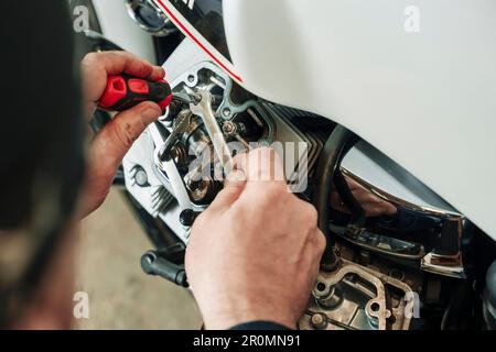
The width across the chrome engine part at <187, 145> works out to 204 mm.
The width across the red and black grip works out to 34 mm.
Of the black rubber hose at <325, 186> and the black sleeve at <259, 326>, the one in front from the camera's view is the black sleeve.
